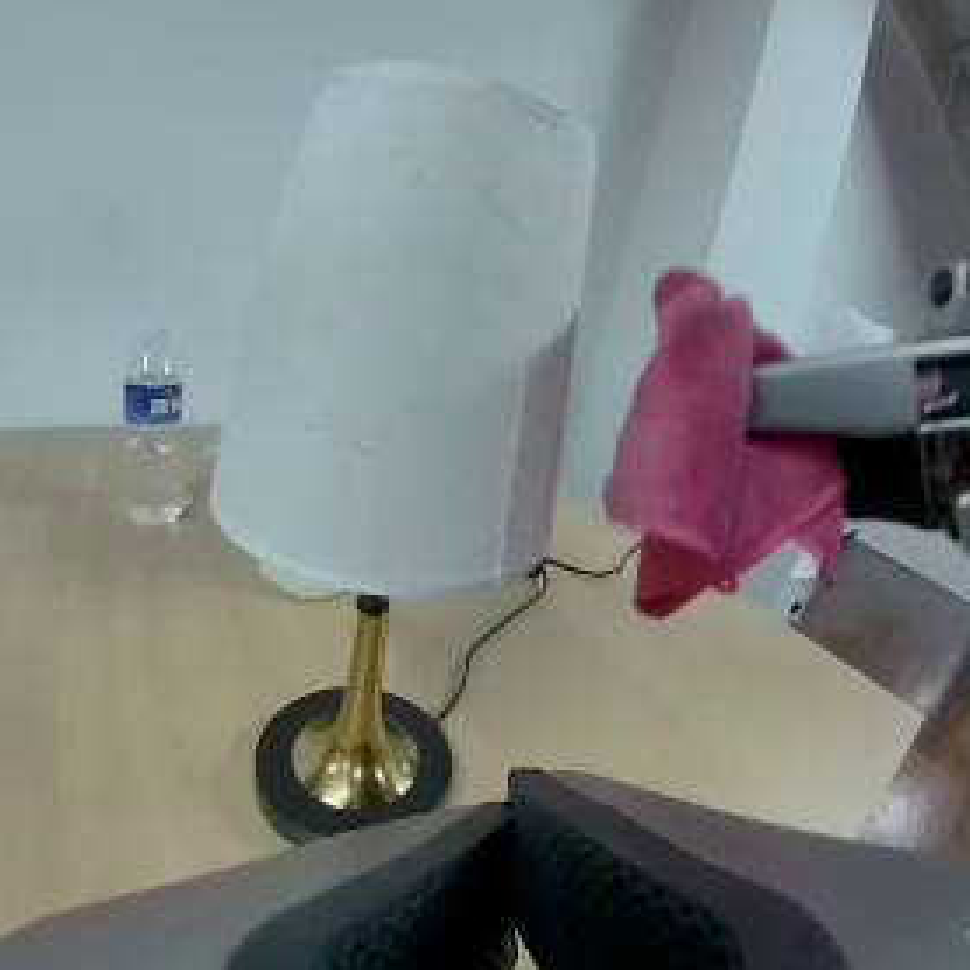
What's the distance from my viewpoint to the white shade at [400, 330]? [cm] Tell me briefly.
Around 15.8 cm.
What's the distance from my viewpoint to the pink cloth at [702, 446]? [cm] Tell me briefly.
Around 16.9 cm.
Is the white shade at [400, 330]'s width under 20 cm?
Yes
